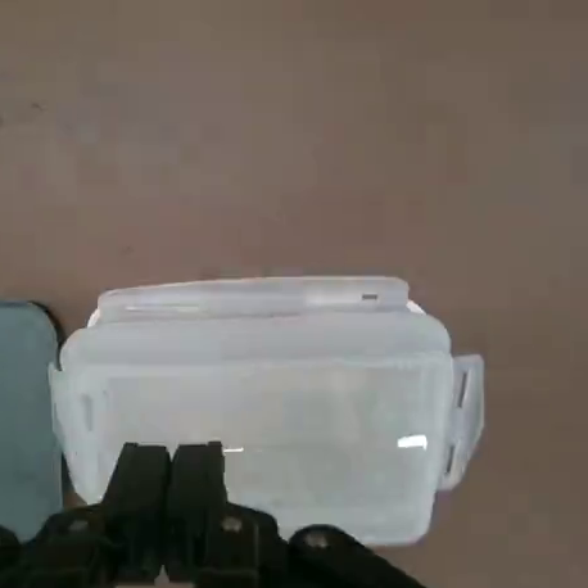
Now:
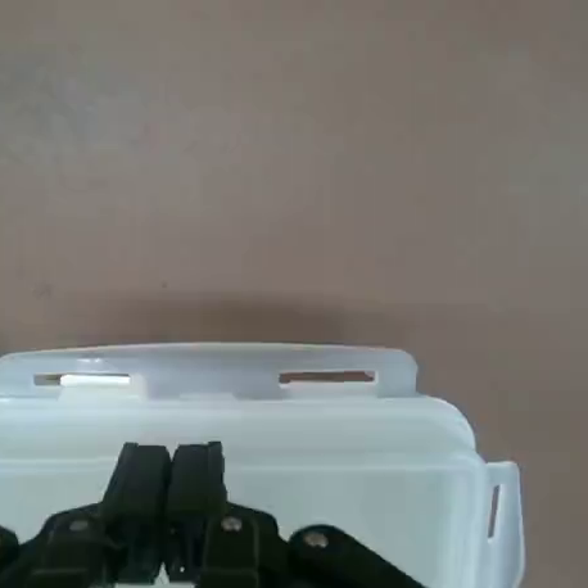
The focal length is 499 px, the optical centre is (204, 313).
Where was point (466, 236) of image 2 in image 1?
[441, 195]
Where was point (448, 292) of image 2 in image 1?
[430, 238]
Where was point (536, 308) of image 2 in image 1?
[498, 247]
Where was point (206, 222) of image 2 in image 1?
[247, 195]
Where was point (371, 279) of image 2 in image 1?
[371, 231]
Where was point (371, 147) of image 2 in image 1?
[366, 133]
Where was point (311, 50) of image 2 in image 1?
[319, 65]
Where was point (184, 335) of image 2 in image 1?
[233, 280]
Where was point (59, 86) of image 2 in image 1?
[138, 102]
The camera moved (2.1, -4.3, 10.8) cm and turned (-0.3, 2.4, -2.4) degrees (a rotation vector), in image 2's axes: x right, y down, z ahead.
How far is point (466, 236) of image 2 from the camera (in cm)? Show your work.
In image 1: (441, 195)
Lens distortion: small
Corrected for the turn = (441, 195) rotated by (0.3, -2.4, 2.4) degrees = (421, 204)
Disparity in x = 421 − 466 = -45 px
Pixels from centre = 421 − 204 = 217 px
Depth = (focal length × move right − pixels from centre × move ahead) / disparity = (499 × 2.1 − 217 × 10.8) / (-45) = (1047.9 − 2343.6) / (-45) = -1295.7 / (-45) = 28.8 cm
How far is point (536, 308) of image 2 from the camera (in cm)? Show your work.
In image 1: (498, 247)
Lens distortion: small
Corrected for the turn = (498, 247) rotated by (0.3, -2.4, 2.4) degrees = (473, 258)
Disparity in x = 473 − 536 = -63 px
Pixels from centre = 473 − 204 = 269 px
Depth = (focal length × move right − pixels from centre × move ahead) / disparity = (499 × 2.1 − 269 × 10.8) / (-63) = (1047.9 − 2905.2) / (-63) = -1857.3 / (-63) = 29.5 cm
